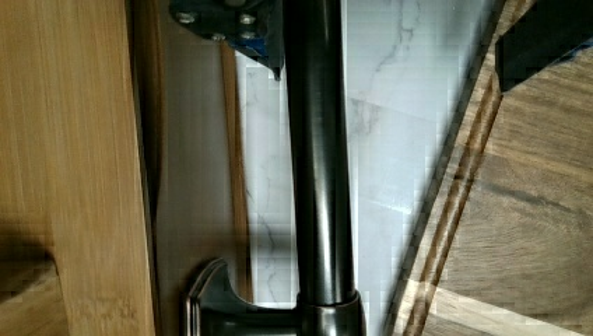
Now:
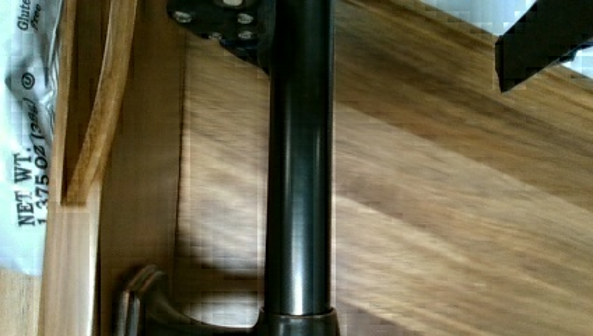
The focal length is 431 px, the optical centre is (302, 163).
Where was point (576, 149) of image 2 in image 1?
out of view
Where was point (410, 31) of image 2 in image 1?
out of view
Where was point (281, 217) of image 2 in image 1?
moved
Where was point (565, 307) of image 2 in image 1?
out of view
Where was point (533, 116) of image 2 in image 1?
out of view
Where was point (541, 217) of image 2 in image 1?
out of view
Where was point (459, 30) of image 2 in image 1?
out of view
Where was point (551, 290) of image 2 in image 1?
out of view
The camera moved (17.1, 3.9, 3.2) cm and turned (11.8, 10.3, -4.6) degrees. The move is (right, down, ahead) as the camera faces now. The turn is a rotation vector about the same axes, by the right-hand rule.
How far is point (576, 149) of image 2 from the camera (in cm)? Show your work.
Same point in image 1: out of view, so can't triangulate
Depth by eye ≈ 22.4 cm
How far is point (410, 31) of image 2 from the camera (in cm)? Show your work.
Same point in image 1: out of view, so can't triangulate
Depth by eye ≈ 22.2 cm
